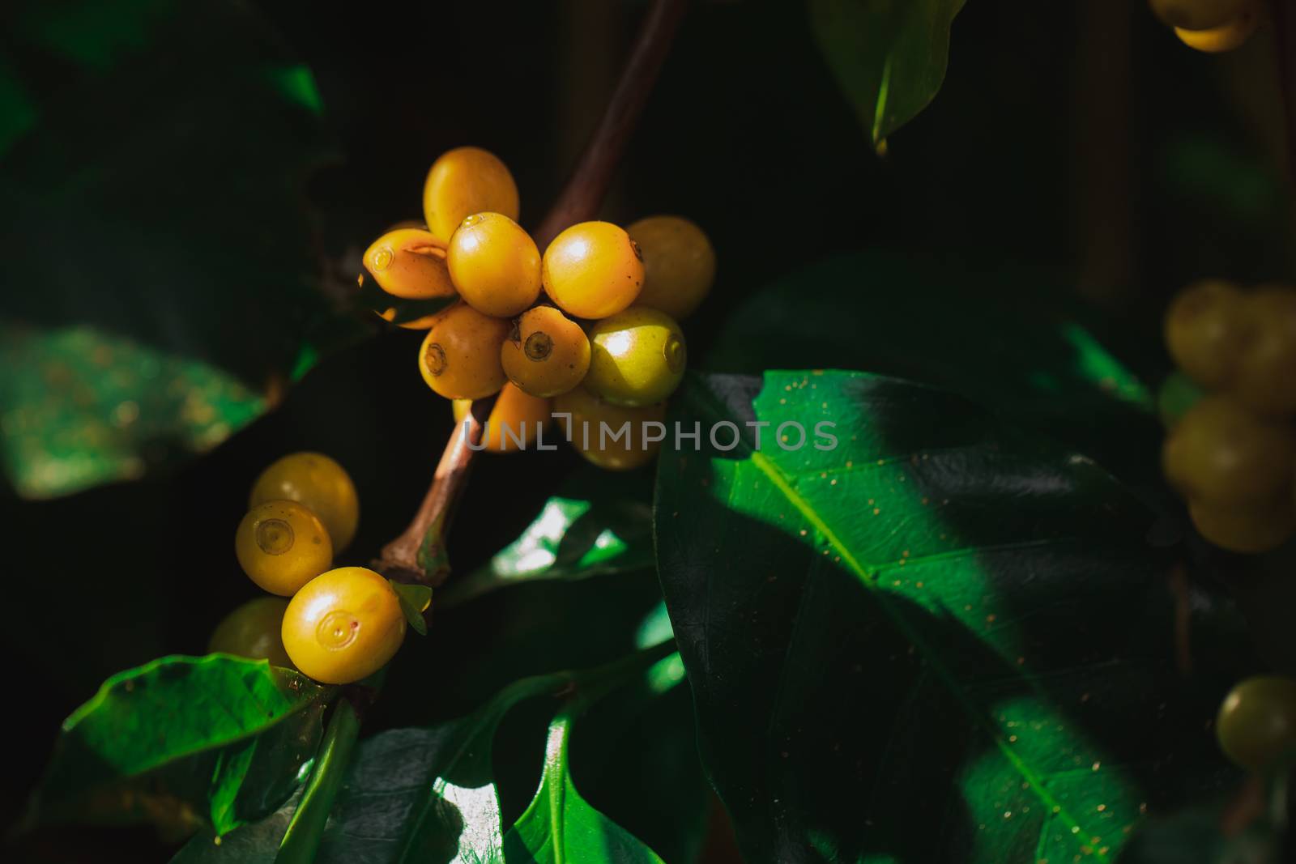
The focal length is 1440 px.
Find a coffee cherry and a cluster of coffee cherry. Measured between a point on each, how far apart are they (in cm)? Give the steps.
Coffee cherry: at (343, 626), depth ≈ 16.6 cm
Cluster of coffee cherry: at (555, 336), depth ≈ 17.2 cm
Offset across the image ≈ 4.2 cm
Depth offset = 17.2 − 16.6 = 0.6 cm
Distance = √(offset across the image² + depth offset²) = √(4.2² + 0.6²) = 4.2 cm
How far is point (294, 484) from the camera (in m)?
0.19
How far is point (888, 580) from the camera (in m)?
0.18
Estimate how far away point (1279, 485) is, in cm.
16.5
